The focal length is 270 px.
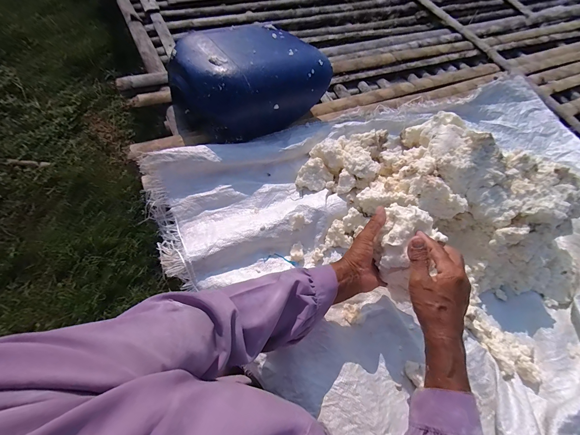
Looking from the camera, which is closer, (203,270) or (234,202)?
(203,270)

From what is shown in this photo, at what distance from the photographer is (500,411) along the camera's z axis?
0.434 meters

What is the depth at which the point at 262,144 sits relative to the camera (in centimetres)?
60.9

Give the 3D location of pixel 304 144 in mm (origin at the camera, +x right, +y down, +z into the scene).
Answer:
(33, -172, 644)

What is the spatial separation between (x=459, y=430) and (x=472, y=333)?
286 millimetres

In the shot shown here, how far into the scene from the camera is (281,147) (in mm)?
621

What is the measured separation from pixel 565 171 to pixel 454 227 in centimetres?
21.4

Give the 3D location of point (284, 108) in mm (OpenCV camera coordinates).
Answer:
(-12, -251, 628)

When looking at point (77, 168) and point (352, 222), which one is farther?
point (77, 168)

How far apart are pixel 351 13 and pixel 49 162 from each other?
1.533 m

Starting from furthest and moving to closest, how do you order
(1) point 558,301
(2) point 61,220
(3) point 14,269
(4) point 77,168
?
1. (4) point 77,168
2. (2) point 61,220
3. (3) point 14,269
4. (1) point 558,301

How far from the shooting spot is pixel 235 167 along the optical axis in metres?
0.588

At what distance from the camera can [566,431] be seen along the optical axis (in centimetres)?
39.3

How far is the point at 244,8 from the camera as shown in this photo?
0.977 meters

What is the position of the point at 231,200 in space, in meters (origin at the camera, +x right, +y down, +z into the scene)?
(-0.125, -0.036, 0.577)

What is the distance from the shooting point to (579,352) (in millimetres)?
490

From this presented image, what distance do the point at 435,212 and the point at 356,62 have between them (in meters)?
0.568

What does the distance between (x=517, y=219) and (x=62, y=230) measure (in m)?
1.611

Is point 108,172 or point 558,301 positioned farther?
point 108,172

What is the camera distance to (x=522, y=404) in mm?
435

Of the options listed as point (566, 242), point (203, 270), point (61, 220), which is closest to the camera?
point (203, 270)

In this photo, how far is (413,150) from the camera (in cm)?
62.8

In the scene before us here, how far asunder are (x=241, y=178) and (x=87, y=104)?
61.73 inches
